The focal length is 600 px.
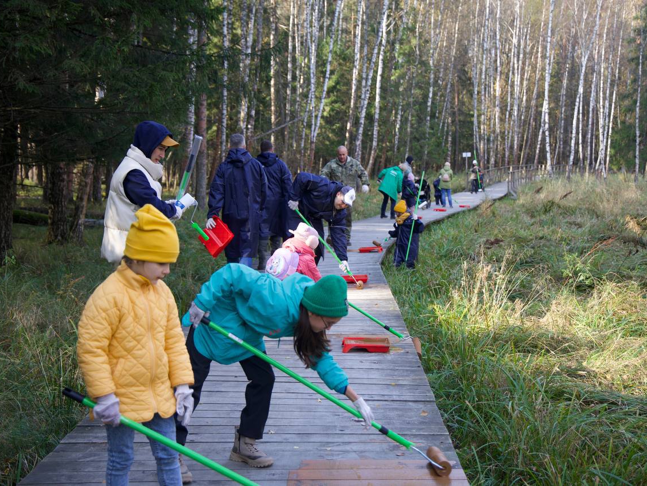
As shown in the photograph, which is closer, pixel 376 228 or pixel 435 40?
pixel 376 228

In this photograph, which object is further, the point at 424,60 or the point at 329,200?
the point at 424,60

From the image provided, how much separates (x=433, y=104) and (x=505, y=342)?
123 feet

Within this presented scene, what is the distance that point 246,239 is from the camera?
279 inches

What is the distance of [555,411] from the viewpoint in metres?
4.69

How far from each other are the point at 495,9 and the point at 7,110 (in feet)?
124

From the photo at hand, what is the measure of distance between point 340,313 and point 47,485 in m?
1.90

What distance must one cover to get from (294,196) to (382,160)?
3000cm

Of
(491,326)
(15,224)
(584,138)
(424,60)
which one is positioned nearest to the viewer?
(491,326)

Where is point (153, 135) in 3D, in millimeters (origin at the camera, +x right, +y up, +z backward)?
(-1273, 808, -4476)

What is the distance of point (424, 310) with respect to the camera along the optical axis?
7711mm

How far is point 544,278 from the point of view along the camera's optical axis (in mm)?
9293

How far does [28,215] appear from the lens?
575 inches

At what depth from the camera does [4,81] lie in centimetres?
701

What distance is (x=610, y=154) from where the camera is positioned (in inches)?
1591

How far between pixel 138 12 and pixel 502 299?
5871 millimetres

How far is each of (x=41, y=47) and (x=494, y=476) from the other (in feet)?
18.9

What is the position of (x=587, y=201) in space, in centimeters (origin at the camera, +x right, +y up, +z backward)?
(723, 114, -1637)

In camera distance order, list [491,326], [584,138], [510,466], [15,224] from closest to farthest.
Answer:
[510,466]
[491,326]
[15,224]
[584,138]

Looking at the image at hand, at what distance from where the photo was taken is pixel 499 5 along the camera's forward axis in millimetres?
32814

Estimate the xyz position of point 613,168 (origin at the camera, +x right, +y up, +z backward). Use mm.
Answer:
(19811, 5061, -40879)

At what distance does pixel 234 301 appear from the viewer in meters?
3.50
